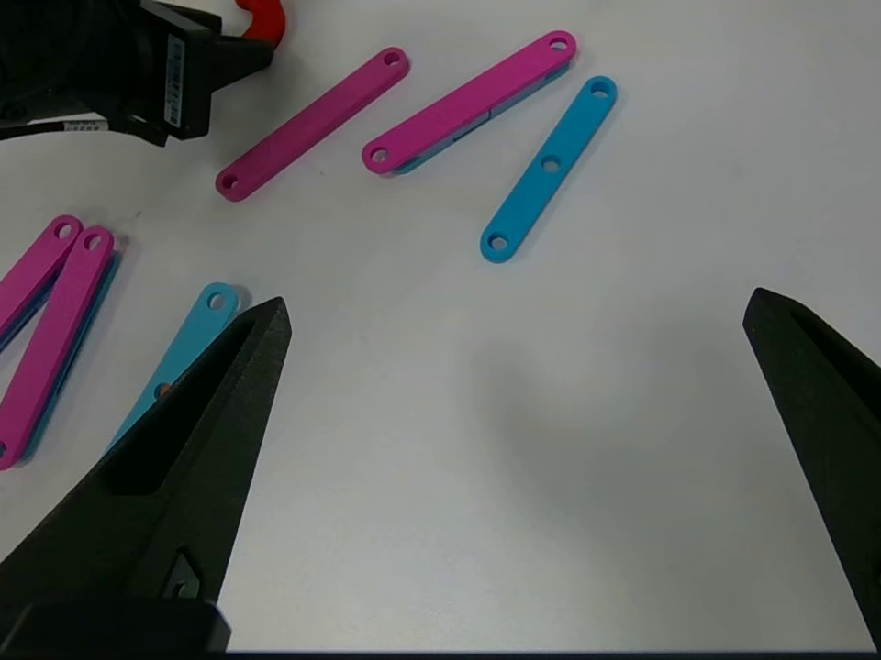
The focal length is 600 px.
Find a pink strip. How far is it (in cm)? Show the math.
Pixel: (285, 145)
Edges: (221, 193), (405, 53)
Apparent size = √((405 - 221)² + (193 - 53)²) = 231 px
True size ≈ 12.7 cm
Distance = focal length · true size / apparent size = 600 · 12.7 / 231 = 33.0 cm
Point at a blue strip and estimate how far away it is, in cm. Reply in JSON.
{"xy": [534, 191], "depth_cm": 29.7}
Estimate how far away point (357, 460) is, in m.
0.274
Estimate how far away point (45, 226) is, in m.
0.331
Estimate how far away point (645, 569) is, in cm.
24.7
